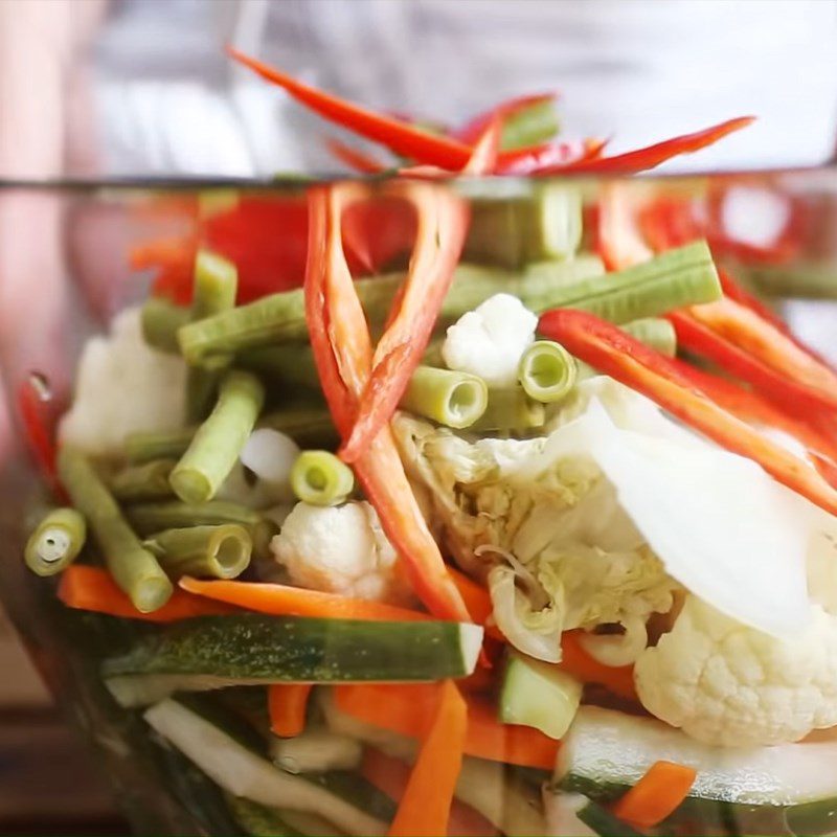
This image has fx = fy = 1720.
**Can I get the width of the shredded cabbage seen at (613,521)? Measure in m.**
About 0.041 m, judging by the image.

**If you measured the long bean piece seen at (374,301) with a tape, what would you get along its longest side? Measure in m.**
Best guess, 0.083 m.

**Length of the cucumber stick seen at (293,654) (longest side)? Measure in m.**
Looks like 0.058 m.

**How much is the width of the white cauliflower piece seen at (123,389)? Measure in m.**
My estimate is 0.020 m.

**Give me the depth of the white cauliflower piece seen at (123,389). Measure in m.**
0.285 m.

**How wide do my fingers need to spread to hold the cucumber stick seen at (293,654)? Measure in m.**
That'd be about 0.010 m.

